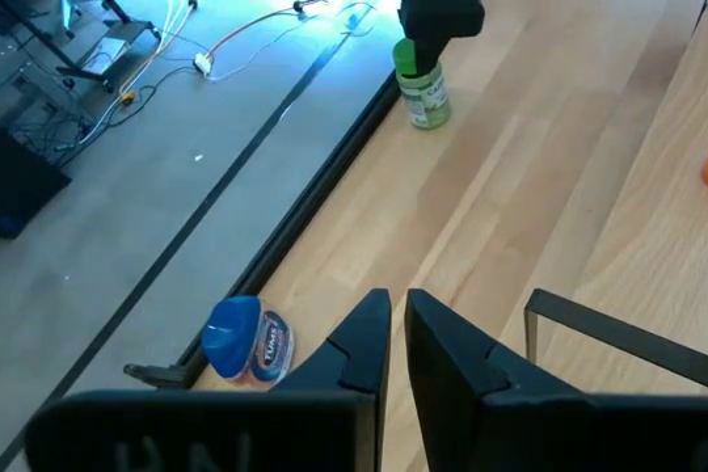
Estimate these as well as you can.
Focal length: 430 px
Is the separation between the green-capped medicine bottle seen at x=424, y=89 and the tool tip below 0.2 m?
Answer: No
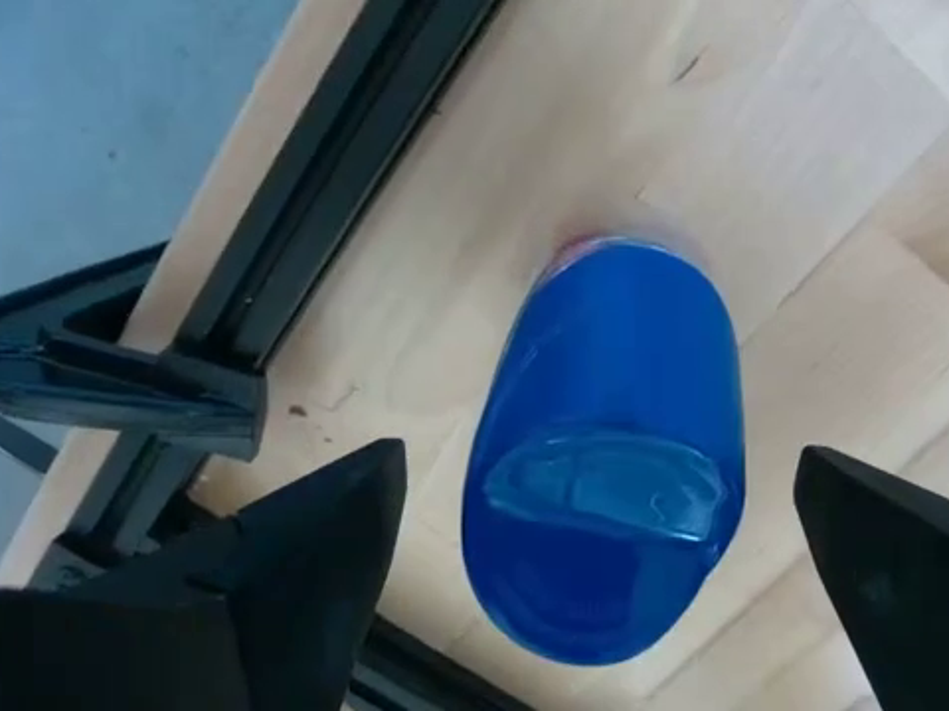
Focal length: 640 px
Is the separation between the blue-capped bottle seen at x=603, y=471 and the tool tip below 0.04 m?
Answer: Yes
